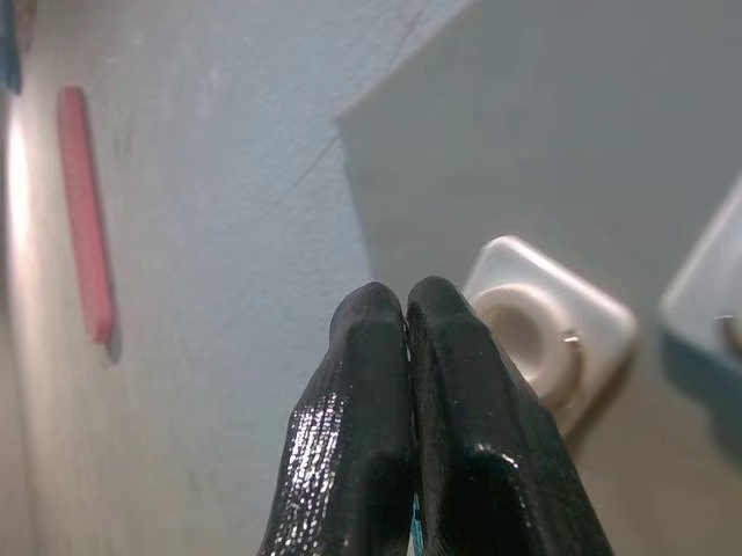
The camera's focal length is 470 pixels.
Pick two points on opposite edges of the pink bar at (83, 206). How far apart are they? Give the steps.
Physical span: about 28.9 cm
Opposite edges: (66, 87), (103, 345)
Span in the image = sqrt((103 - 66)^2 + (345 - 87)^2) = 261 px
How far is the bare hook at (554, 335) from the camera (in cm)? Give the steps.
Physical span: about 4.2 cm
Opposite edges: (475, 266), (609, 383)
Span in the image = sqrt((609 - 475)^2 + (383 - 266)^2) = 178 px
Distance = focal length * physical span / span in the image = 470 * 4.2 / 178 = 11.1 cm
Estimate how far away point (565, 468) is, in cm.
6.0
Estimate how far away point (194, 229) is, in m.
0.295
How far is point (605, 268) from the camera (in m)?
0.106
